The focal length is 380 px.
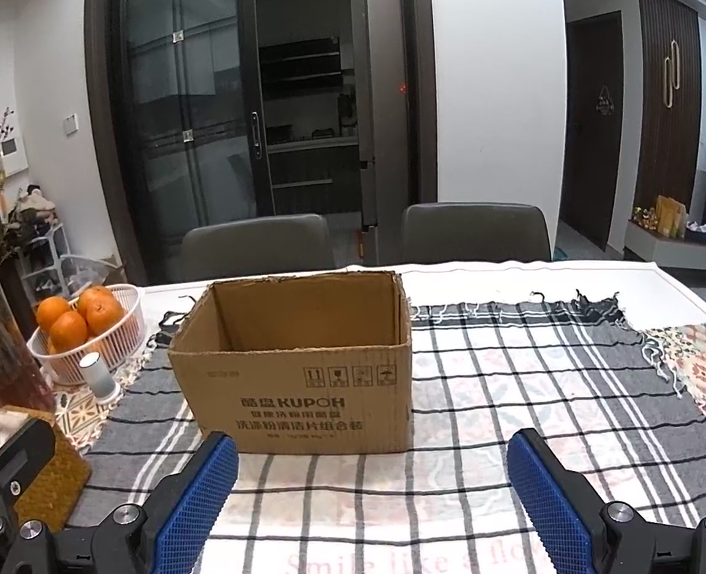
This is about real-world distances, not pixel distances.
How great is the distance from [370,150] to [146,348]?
1413 millimetres

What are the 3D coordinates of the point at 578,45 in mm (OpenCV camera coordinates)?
(2035, -2355, 2567)

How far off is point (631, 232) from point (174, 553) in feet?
10.000

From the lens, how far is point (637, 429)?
0.350 meters

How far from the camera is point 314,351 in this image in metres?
0.314

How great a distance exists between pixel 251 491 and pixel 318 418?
0.111 meters

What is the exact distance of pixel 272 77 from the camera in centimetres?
312.3

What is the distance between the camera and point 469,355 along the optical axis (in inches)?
20.56

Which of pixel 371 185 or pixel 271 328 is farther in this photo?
pixel 371 185

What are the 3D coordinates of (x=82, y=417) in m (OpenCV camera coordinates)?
(-0.419, 0.184, 0.450)

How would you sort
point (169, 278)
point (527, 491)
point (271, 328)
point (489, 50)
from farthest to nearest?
point (169, 278) → point (489, 50) → point (271, 328) → point (527, 491)

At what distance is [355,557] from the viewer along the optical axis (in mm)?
275

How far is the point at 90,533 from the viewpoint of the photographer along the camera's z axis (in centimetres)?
5.8

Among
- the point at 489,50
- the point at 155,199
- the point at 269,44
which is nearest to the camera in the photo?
the point at 489,50

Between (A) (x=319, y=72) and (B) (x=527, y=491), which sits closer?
(B) (x=527, y=491)

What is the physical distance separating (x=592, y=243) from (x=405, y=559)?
10.893 ft

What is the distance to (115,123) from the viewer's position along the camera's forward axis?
4.821 feet

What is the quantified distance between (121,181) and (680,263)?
3.465 meters

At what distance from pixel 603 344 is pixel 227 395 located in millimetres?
551

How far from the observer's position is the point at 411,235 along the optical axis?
0.857 m

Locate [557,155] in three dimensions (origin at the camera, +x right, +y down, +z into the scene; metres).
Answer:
(0.890, -0.610, 1.439)

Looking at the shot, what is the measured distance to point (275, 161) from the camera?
3334mm
